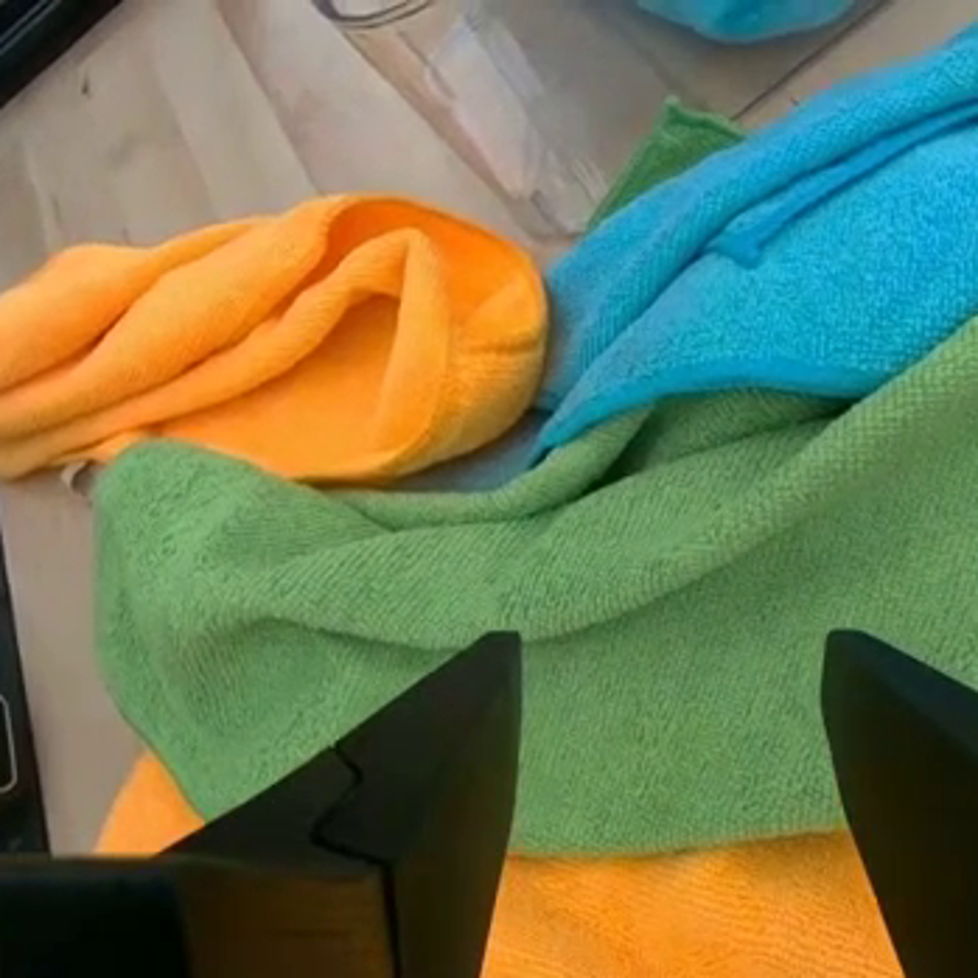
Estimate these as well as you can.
Operator: Is the blue towel at (786, 276) within 2 cm of the gripper's line of approach? (Y/N)
Robot: N
Operator: Estimate how far from the lens the small microfiber towel at (312, 340) is. Roughly is fine.
Robot: It's roughly 32 cm from the lens.
Operator: depth of the blue towel at (786, 276)
Roughly is fine.
Robot: Somewhere near 21 cm.
Operator: Does the small microfiber towel at (312, 340) appear on the left or right relative to the tool tip?
Robot: The answer is left.
